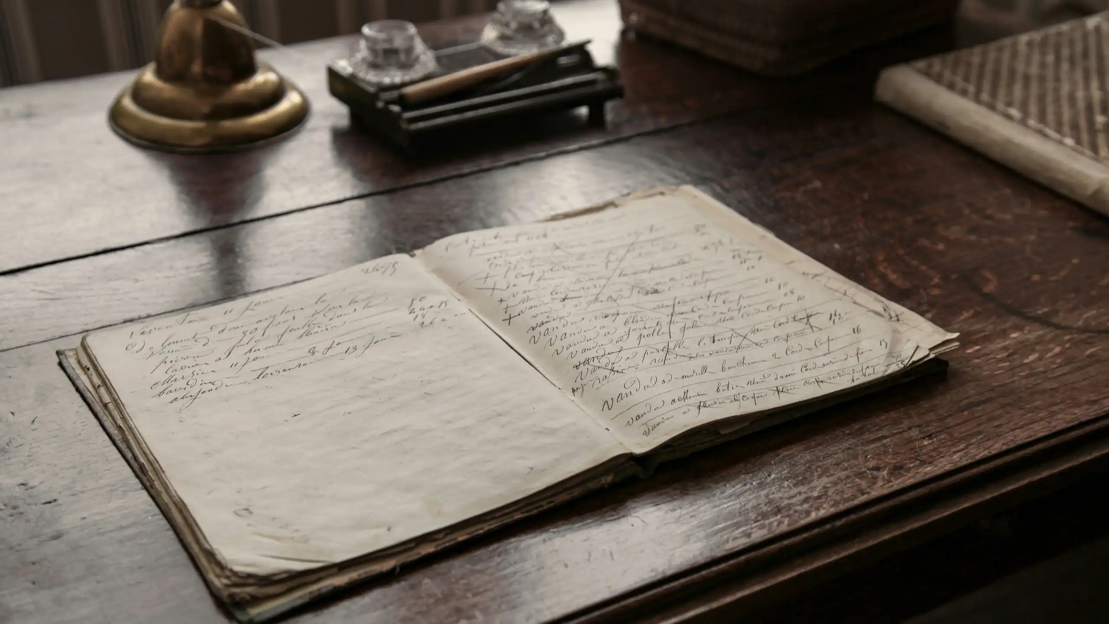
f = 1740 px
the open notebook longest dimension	36.9 cm
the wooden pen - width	1.0 cm
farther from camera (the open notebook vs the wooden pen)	the wooden pen
